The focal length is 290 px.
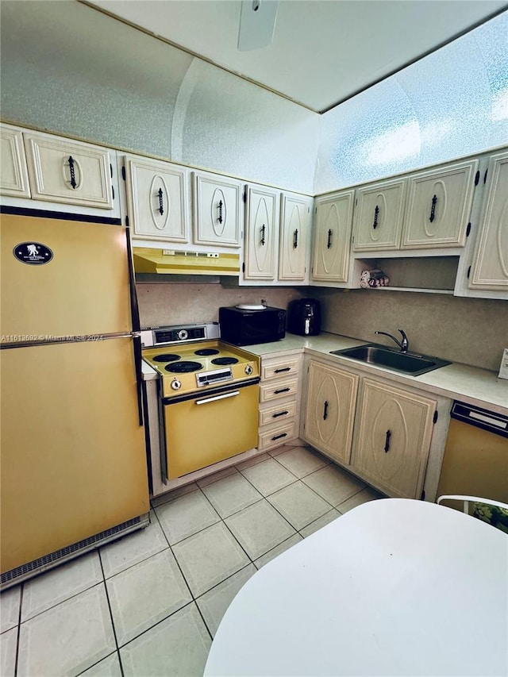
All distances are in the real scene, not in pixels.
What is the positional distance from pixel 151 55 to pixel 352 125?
1.49 m

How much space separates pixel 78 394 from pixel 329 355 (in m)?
1.65

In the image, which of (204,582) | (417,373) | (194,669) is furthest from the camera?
(417,373)

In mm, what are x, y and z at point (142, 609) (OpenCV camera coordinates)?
(-518, 1262, 1354)

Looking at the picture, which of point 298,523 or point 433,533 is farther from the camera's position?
point 298,523

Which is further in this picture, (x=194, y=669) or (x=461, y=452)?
(x=461, y=452)

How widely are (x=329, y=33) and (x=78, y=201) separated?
1.54m

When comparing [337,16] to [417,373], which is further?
[417,373]

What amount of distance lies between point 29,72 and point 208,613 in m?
2.77

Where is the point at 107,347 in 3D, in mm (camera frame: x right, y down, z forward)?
(-732, 44, 1456)

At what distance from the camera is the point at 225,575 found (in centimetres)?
152

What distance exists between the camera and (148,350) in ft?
7.30

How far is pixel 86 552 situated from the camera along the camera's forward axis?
63.0 inches

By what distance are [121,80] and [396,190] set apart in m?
1.81

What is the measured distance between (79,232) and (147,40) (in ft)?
3.52

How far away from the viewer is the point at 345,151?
2375mm

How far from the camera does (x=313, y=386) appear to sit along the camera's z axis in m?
2.39

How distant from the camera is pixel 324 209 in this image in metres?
2.48

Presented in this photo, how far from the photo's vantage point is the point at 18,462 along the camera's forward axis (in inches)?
52.2

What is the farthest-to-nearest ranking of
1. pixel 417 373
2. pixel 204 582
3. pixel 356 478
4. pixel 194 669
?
pixel 356 478, pixel 417 373, pixel 204 582, pixel 194 669

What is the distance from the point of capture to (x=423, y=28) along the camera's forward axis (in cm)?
142

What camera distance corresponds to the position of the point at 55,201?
5.01 feet

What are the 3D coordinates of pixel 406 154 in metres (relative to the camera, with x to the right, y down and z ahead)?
(1.06, -1.29, 2.03)
